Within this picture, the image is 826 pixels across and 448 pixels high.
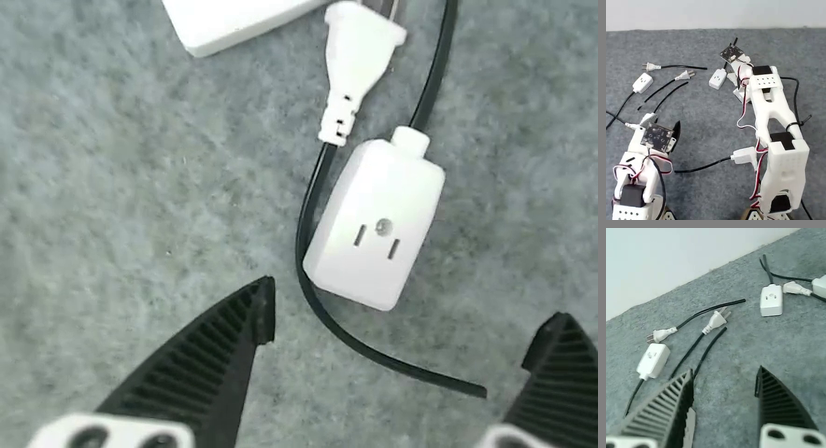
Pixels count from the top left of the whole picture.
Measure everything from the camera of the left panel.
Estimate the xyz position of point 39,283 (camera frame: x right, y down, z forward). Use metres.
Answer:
(-0.091, 0.020, 0.143)

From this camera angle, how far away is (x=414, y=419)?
176 millimetres

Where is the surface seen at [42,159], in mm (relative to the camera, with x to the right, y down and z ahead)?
(-85, -21, 136)

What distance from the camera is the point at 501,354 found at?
176 mm

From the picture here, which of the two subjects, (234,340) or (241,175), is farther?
(241,175)

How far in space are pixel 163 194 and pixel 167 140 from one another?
0.060 feet

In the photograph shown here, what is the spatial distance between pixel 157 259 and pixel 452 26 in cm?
13.0

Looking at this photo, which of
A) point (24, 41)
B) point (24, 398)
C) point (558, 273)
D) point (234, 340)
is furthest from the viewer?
point (558, 273)

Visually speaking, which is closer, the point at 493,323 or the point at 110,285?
the point at 110,285

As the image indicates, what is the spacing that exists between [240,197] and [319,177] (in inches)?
1.13

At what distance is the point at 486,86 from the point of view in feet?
0.501

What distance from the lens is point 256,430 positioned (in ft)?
0.545

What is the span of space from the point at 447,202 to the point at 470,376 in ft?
0.245

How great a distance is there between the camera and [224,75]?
13.9cm

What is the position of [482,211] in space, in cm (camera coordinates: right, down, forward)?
(6.7, -0.5, 16.2)

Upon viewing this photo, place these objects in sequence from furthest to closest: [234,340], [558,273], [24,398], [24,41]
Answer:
[558,273], [24,398], [24,41], [234,340]

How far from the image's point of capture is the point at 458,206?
16.0 cm

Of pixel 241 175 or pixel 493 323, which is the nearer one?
pixel 241 175

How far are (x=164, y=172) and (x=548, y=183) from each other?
0.143 meters

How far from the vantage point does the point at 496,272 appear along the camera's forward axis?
16.8 centimetres

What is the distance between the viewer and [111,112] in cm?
13.6

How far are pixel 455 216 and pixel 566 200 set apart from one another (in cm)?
4.6

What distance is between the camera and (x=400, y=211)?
13.6cm
